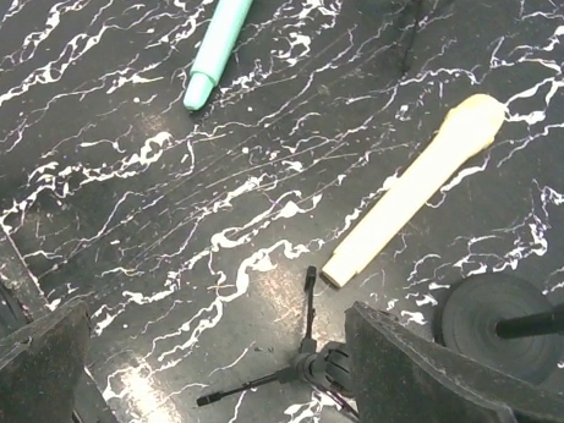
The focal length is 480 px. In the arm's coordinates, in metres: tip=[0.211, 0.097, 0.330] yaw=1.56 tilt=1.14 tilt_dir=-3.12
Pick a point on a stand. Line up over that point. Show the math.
Stand: at (494, 318)
Going straight down, the gripper lands at: (242, 361)
Error right in the picture ≈ 0.228 m
Error up in the picture ≈ 0.035 m
Picture right, in the arm's axes = (cos(yaw), sin(yaw)) = (cos(1.56), sin(1.56)) = (0.011, 1.000)
Picture up, in the arm's axes = (-sin(yaw), cos(yaw)) = (-1.000, 0.011)
Move = error right × picture right + error up × picture up = 0.228 × (0.011, 1.000) + 0.035 × (-1.000, 0.011) = (-0.032, 0.228) m
Goal = tip + move = (0.211, 0.097) + (-0.032, 0.228) = (0.179, 0.325) m
Length of the move = √((-0.032)² + 0.228²) = 0.230 m
Lined up to begin with (within 0.02 m)? 0.230 ≥ 0.02, so no
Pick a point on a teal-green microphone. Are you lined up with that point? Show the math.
Teal-green microphone: at (220, 36)
Going straight down, the gripper lands at: (242, 361)
Error right in the picture ≈ -0.019 m
Error up in the picture ≈ 0.334 m
Picture right, in the arm's axes = (cos(yaw), sin(yaw)) = (cos(1.56), sin(1.56)) = (0.011, 1.000)
Picture up, in the arm's axes = (-sin(yaw), cos(yaw)) = (-1.000, 0.011)
Move = error right × picture right + error up × picture up = -0.019 × (0.011, 1.000) + 0.334 × (-1.000, 0.011) = (-0.334, -0.015) m
Goal = tip + move = (0.211, 0.097) + (-0.334, -0.015) = (-0.123, 0.082) m
Length of the move = √((-0.334)² + (-0.015)²) = 0.334 m
Lined up (within 0.02 m)? 0.334 ≥ 0.02, so no
